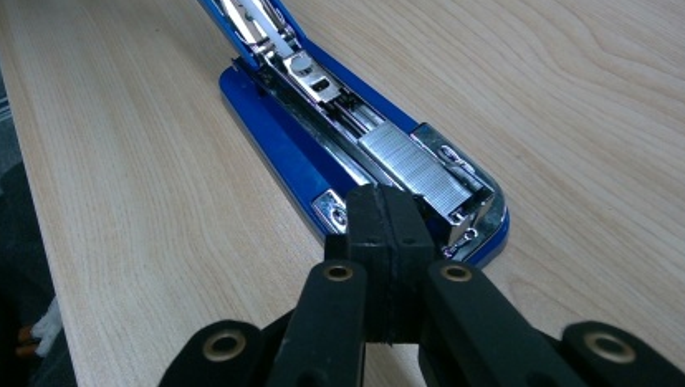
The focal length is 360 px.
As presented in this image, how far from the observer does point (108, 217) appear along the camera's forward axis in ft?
0.47

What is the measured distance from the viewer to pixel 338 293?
6.4 centimetres

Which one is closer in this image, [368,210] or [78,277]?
[368,210]

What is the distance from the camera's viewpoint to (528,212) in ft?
0.43

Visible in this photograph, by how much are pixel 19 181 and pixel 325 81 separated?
262 mm

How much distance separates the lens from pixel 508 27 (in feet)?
0.59

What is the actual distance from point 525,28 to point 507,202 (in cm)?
10.2

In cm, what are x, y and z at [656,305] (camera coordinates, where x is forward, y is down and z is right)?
(11.2, 3.5, 9.9)

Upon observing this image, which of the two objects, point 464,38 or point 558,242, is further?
point 464,38

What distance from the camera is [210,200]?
5.64 inches

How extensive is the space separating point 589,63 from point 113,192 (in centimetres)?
21.8

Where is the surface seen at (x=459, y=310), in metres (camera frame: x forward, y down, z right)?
(0.059, 0.019, 0.019)

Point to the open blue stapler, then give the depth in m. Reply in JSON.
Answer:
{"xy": [310, 159], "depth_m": 0.133}

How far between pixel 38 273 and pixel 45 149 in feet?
0.29

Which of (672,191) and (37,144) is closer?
(672,191)

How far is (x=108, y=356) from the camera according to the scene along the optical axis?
117 millimetres

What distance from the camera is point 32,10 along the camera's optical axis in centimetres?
21.7

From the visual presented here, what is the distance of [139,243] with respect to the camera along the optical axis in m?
0.14
